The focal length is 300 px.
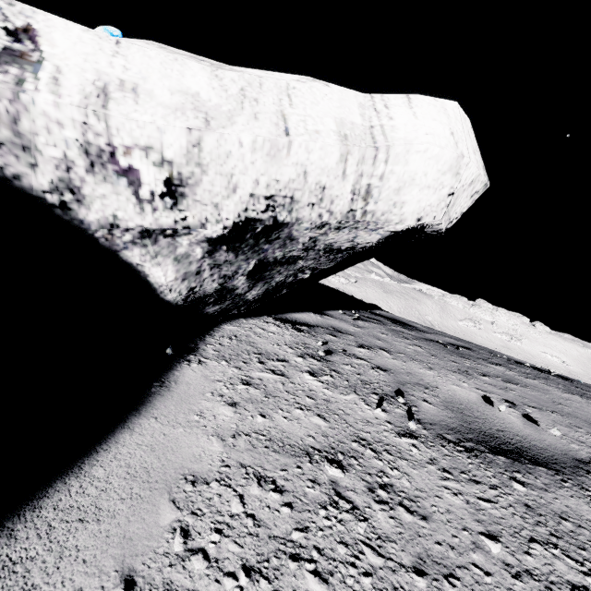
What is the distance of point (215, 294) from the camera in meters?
2.56

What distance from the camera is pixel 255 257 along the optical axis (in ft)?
7.75

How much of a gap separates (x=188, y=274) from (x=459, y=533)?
2.09 metres

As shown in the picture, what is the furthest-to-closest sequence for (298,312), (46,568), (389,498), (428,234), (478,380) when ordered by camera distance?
(298,312)
(478,380)
(428,234)
(389,498)
(46,568)

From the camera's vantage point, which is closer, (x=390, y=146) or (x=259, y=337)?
(x=390, y=146)

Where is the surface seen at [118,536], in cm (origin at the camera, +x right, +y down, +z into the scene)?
(-54, 73, 90)

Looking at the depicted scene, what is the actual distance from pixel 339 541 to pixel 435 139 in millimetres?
2356

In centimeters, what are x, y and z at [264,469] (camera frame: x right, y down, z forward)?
(-13, 74, 126)

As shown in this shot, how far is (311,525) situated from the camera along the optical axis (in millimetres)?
1055

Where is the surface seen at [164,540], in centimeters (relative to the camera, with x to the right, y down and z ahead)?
(-40, 75, 91)

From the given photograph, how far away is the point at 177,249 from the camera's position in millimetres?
2049

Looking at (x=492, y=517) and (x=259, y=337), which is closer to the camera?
(x=492, y=517)

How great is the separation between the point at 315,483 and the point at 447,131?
241 centimetres

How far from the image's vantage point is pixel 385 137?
2.07m

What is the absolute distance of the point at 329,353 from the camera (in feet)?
9.11

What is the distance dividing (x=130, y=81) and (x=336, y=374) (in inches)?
91.0

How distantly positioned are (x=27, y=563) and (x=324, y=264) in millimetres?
2524

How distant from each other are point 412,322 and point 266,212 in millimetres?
4780

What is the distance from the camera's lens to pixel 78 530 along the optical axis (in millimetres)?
895

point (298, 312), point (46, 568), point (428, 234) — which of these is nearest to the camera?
point (46, 568)

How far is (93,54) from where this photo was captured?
161 centimetres

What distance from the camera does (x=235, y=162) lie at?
181 cm

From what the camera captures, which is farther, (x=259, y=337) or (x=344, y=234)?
(x=259, y=337)
